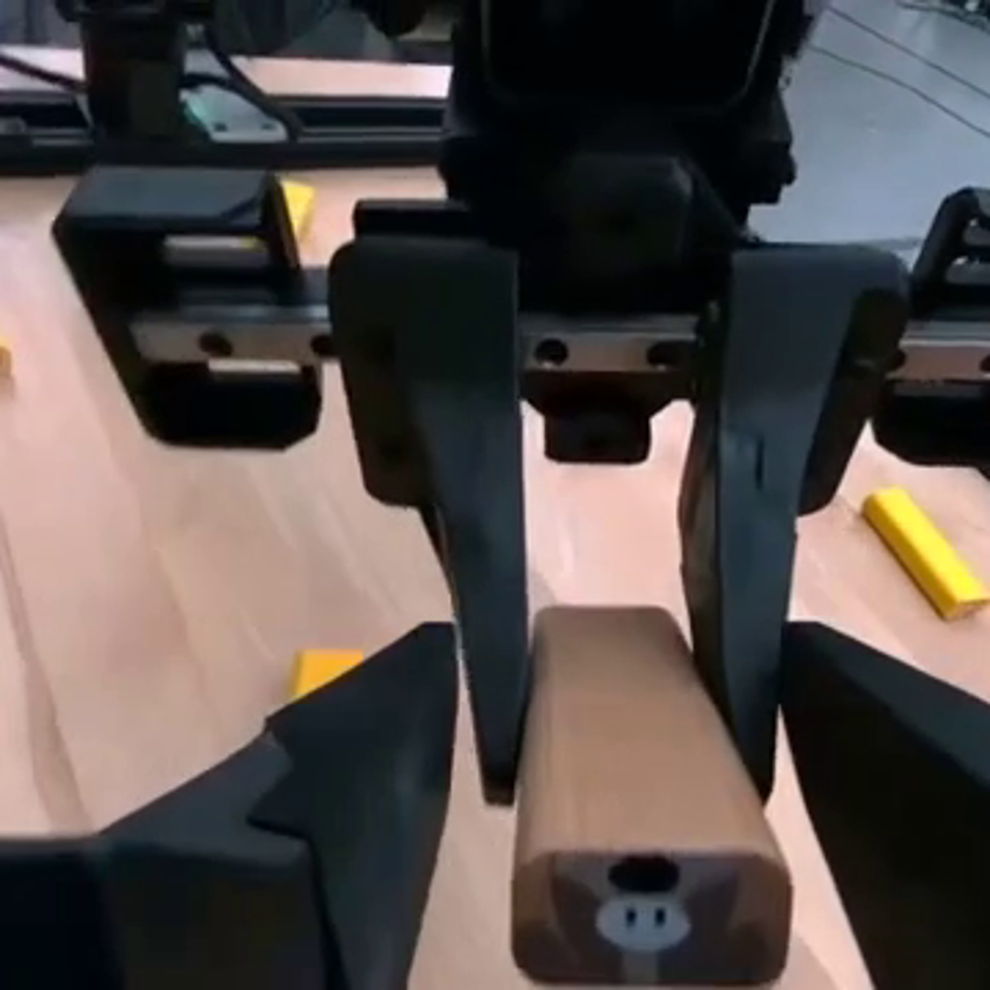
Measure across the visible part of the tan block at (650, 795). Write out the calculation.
Physical size ≈ 2.2 cm
Edges: (519, 793), (758, 797)
Apparent size = √((758 − 519)² + (797 − 793)²) = 239 px
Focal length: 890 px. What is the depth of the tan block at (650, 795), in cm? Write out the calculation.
Depth = focal length × physical size / apparent size = 890 × 2.2 / 239 = 8.2 cm
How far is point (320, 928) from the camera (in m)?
0.058
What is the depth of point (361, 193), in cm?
57.8
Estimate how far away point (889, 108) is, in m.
3.956
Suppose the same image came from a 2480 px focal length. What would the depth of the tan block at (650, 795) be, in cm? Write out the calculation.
Depth = focal length × physical size / apparent size = 2480 × 2.2 / 239 = 22.8 cm
